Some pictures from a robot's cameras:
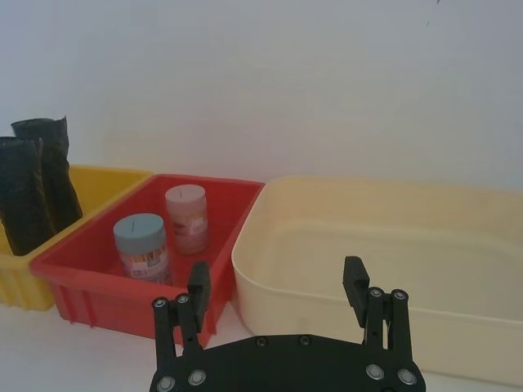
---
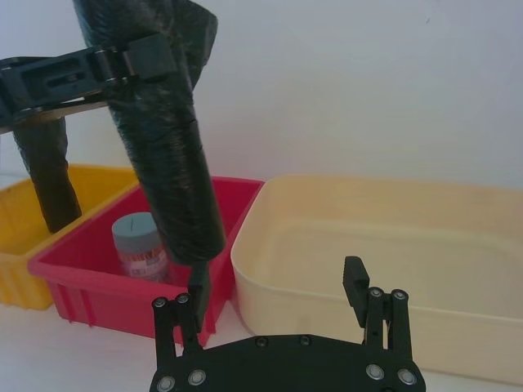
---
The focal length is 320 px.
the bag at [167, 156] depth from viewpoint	16cm
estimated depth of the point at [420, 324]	23cm
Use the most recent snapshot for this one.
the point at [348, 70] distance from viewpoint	41cm
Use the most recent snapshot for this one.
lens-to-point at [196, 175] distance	17cm
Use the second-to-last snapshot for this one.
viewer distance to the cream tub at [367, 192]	44cm
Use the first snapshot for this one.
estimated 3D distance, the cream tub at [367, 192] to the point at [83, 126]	49cm
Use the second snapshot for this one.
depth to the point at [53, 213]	43cm
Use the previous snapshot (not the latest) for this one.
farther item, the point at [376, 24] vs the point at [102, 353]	the point at [376, 24]
